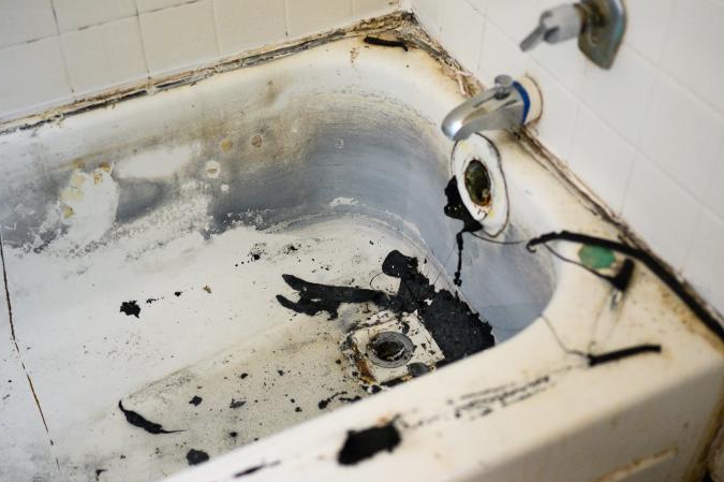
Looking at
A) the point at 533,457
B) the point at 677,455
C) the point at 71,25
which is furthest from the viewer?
the point at 71,25

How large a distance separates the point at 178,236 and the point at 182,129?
0.76 ft

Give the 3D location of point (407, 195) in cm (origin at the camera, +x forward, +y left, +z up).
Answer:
(167, -9, 9)

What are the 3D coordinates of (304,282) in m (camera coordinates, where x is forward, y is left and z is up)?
(1.67, 0.12, -0.09)

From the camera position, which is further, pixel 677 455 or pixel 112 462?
pixel 112 462

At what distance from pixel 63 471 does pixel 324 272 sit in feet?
2.01

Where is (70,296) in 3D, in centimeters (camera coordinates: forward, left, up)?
(159, 57, -11)

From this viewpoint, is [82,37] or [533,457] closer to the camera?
[533,457]

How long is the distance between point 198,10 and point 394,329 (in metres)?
0.70

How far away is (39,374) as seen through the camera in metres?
1.53

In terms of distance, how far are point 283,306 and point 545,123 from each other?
640mm

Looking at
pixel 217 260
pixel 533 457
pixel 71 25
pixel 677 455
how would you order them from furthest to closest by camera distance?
pixel 217 260 > pixel 71 25 > pixel 677 455 > pixel 533 457

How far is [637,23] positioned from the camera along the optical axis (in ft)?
3.44

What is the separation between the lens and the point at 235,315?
63.8 inches

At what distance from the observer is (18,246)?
59.4 inches

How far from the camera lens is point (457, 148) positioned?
143 cm

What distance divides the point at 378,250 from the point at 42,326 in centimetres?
68

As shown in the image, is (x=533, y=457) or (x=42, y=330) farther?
(x=42, y=330)

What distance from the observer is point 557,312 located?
3.55 feet

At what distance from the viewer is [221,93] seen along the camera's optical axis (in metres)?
1.54

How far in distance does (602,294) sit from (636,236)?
130mm

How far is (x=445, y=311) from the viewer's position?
158cm

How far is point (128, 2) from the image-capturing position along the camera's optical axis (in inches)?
55.0
